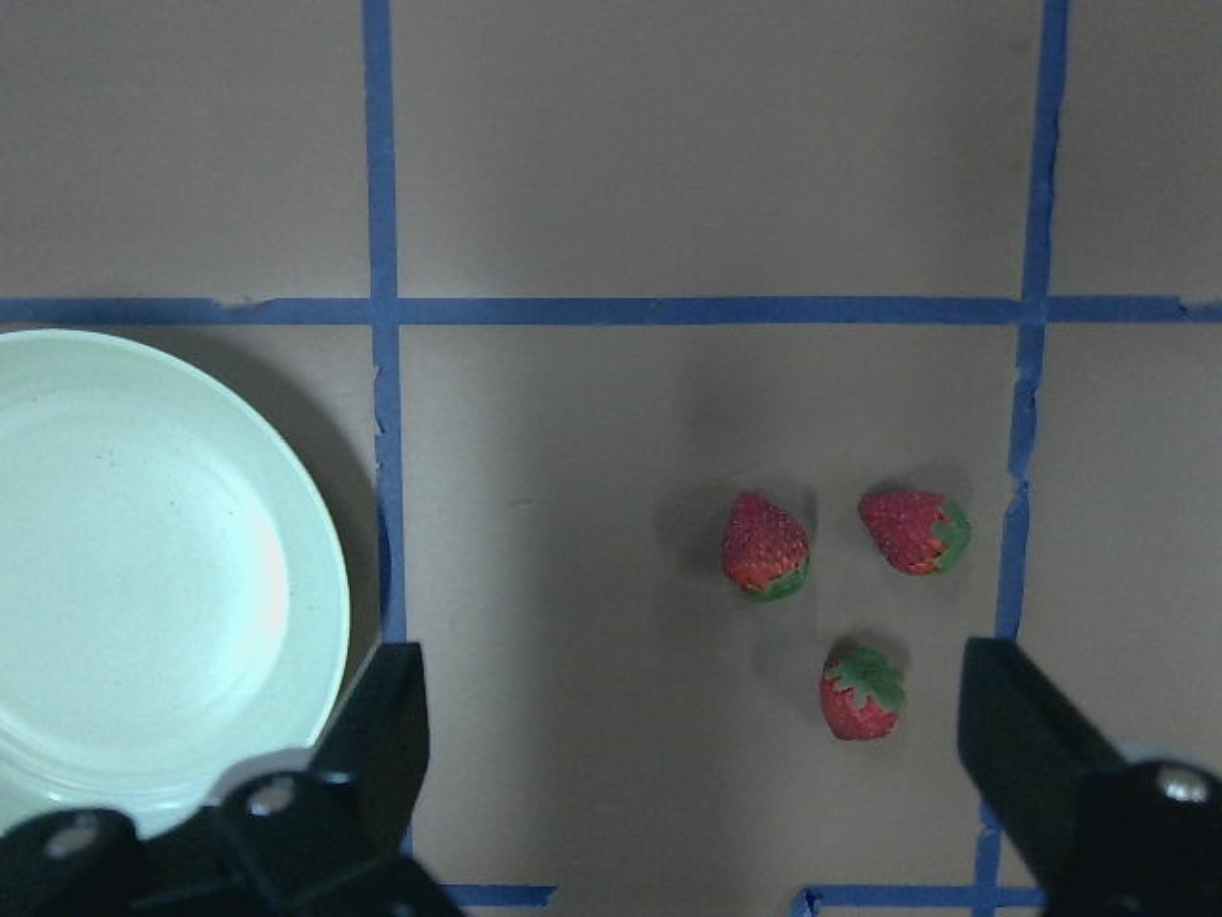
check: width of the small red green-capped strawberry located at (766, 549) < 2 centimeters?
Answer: no
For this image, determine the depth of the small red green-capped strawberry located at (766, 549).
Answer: 31.3 centimeters
